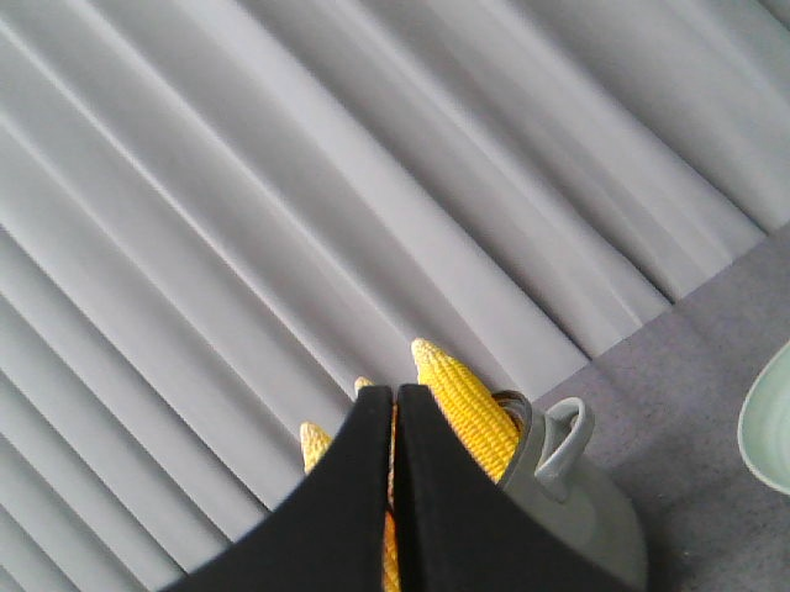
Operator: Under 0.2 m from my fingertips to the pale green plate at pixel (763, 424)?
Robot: Nope.
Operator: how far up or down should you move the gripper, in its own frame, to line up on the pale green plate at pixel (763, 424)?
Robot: 0.176 m down.
